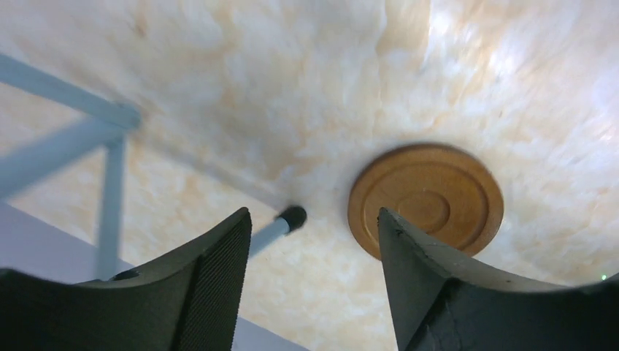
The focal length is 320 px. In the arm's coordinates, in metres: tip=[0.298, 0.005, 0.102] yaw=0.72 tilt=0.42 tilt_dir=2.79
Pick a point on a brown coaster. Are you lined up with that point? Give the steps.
Brown coaster: pixel (426, 180)
Spot straight below the gripper: (341, 144)
Gap right in the image ≈ 0.062 m
Gap up in the image ≈ -0.021 m
Image right, in the arm's axes = (cos(yaw), sin(yaw)) = (cos(0.72), sin(0.72)) = (0.752, 0.659)
Image up, in the arm's axes = (-sin(yaw), cos(yaw)) = (-0.659, 0.752)
Move = gap right × image right + gap up × image up = 0.062 × (0.752, 0.659) + (-0.021) × (-0.659, 0.752) = (0.060, 0.025) m
Goal = tip + move = (0.298, 0.005) + (0.060, 0.025) = (0.358, 0.030) m
Length of the move = √(0.060² + 0.025²) = 0.065 m
Lined up (within 0.02 m)? 0.065 ≥ 0.02, so no
